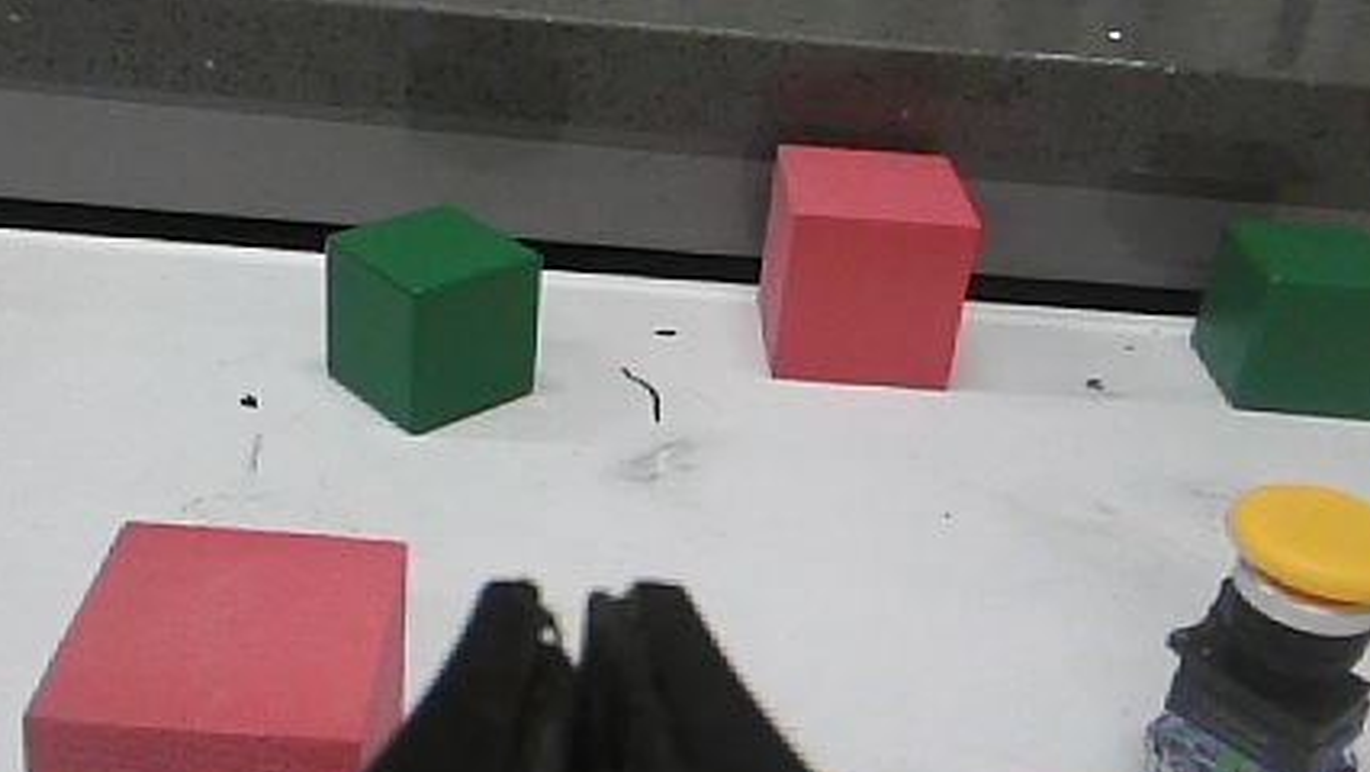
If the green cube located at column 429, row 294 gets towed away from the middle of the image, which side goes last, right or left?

Right.

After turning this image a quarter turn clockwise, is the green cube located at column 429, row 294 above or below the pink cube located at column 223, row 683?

Below.

